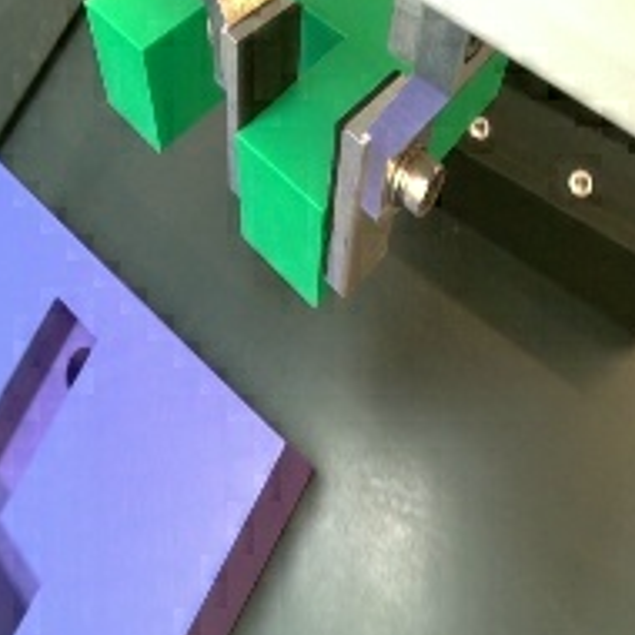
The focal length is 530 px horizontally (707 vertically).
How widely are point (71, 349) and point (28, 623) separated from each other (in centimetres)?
10.2

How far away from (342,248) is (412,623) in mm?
150

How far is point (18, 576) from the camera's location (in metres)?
0.260

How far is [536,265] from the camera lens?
0.251 meters

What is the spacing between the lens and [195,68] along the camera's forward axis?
7.08 inches

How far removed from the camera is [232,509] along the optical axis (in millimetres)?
203

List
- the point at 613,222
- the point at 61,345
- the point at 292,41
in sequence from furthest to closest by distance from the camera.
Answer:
the point at 61,345 > the point at 613,222 > the point at 292,41

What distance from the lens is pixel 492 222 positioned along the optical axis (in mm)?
250

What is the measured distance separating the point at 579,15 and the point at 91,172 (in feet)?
1.089

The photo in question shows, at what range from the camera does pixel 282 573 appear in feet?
0.805

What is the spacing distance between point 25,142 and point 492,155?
32.1 cm

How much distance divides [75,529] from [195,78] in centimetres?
14.9

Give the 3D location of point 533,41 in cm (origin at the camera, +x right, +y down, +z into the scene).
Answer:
(2.8, -2.7, 6.9)

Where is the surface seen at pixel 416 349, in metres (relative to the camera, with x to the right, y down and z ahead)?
(0.047, 0.012, 0.259)

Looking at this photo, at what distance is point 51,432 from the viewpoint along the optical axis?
231 mm

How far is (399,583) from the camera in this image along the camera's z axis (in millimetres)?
233

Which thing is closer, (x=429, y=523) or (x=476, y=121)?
(x=429, y=523)

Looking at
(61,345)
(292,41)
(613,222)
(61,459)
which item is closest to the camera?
(292,41)

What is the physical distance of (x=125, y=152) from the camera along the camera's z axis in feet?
1.102

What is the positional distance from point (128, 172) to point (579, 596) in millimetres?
297

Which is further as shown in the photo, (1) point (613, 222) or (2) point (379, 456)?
(2) point (379, 456)

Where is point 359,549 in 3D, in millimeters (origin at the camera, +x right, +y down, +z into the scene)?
(19, 79, 241)
